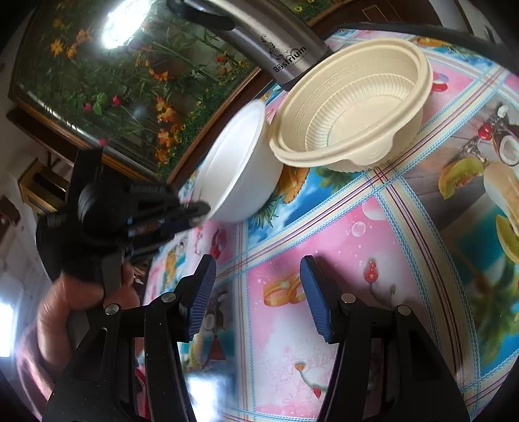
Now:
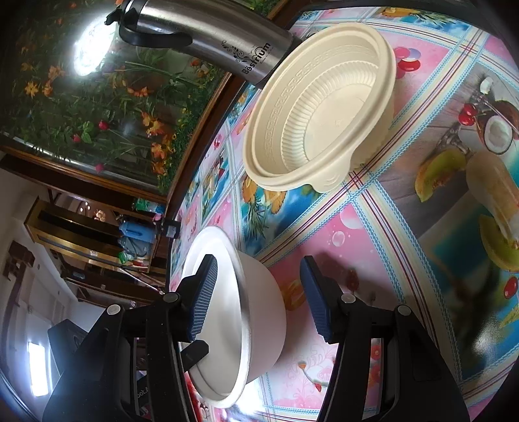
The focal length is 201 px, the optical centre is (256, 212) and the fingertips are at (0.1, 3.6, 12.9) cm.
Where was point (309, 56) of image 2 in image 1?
[347, 62]
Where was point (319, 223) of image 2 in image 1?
[337, 213]
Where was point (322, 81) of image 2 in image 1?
[354, 88]
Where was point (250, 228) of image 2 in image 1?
[257, 217]
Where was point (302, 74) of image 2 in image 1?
[337, 77]
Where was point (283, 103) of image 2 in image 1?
[314, 99]
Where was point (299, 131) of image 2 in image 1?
[324, 129]
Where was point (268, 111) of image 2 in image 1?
[298, 104]
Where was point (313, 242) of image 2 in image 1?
[330, 231]
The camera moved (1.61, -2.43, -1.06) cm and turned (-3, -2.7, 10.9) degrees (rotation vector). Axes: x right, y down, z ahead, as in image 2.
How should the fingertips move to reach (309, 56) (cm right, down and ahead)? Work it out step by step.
In image 1: (347, 62)
Lens distortion: too large to triangulate
Depth by eye: about 13.4 cm
Right of the camera: about 4.7 cm
Down from the camera: about -13.9 cm
From the fingertips = (right, down, depth) - fingertips = (4.7, -13.9, 13.4) - (0.1, 3.6, 12.9) = (4.6, -17.5, 0.5) cm
Would the fingertips close on that exact spot? no
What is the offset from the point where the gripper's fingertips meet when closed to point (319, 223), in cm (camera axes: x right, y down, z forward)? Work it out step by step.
In image 1: (337, 213)
Lens distortion: small
Corrected for the turn = (337, 213) rotated by (3, 2.7, -10.9) degrees = (346, 186)
Disparity in y = 186 - 223 = -37 px
Pixels from centre = 186 - 212 = -26 px
Depth = (focal length * move down - pixels from centre * move ahead) / disparity = (201 * (-2.43) - (-26) * (-1.06)) / (-37) = (-488.43 - 27.56) / (-37) = -515.99 / (-37) = 13.9 cm
Right of the camera = (x - centre x) * depth / focal length = (319 - 256) * 13.9 / 201 = 4.4 cm
Down from the camera = (y - centre y) * depth / focal length = (223 - 212) * 13.9 / 201 = 0.8 cm
From the fingertips = (right, down, depth) - fingertips = (4.4, 0.8, 13.9) - (0.1, 3.6, 12.9) = (4.3, -2.8, 1.0) cm
Would the fingertips close on that exact spot? no
